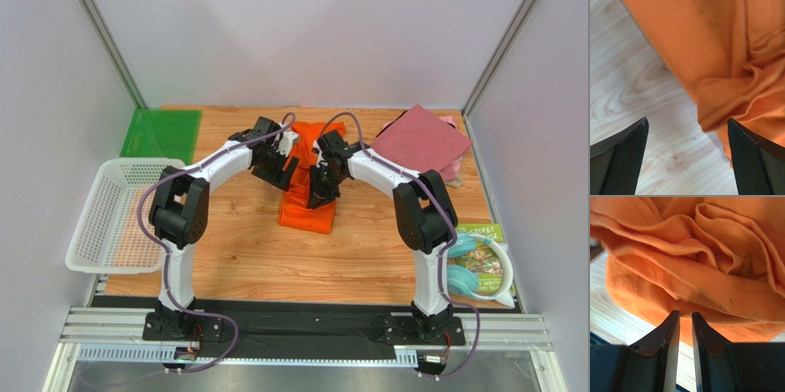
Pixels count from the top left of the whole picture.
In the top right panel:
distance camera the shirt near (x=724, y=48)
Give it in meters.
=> 0.164 m
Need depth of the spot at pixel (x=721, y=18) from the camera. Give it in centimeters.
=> 15.6 cm
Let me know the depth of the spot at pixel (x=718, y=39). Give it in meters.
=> 0.161 m
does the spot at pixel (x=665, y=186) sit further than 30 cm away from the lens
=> no
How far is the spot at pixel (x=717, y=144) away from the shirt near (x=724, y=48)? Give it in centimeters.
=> 11.4 cm
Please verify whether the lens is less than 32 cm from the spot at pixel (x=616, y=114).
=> yes
